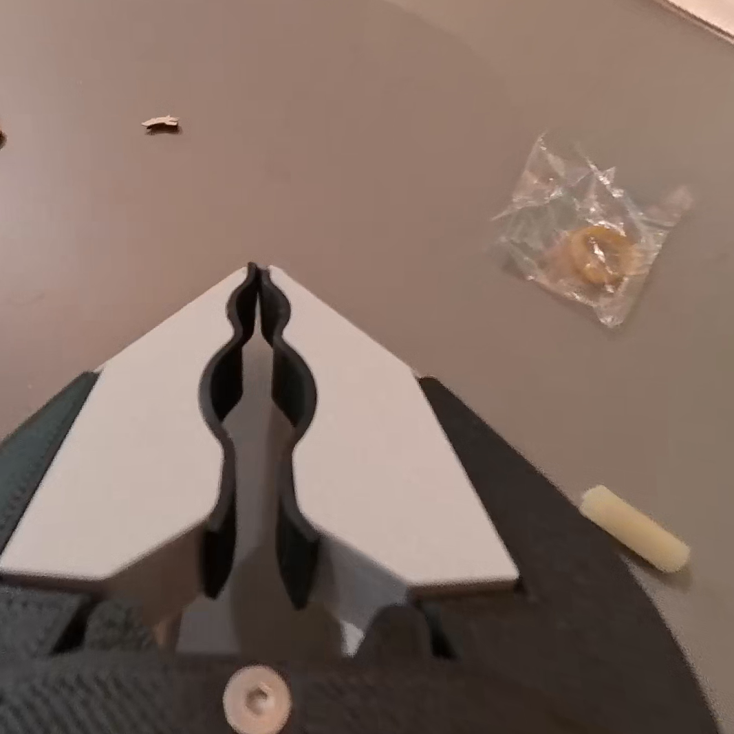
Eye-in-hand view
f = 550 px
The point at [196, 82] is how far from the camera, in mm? 194 millimeters
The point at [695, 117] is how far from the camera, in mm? 242 millimeters
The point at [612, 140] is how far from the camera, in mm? 228 millimeters
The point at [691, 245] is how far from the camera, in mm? 219 millimeters
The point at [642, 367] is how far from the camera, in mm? 197 millimeters
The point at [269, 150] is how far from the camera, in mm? 192 millimeters
